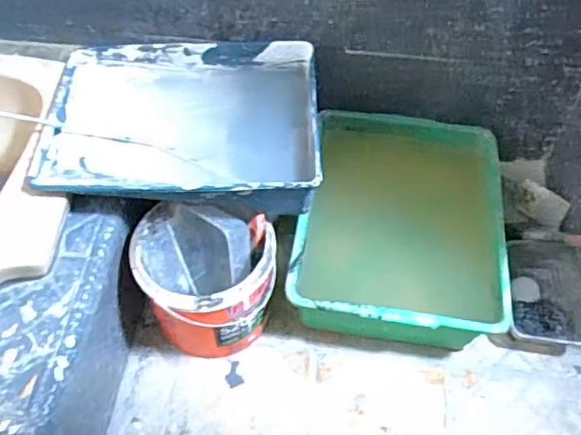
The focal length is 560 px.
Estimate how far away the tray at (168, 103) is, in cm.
78.0
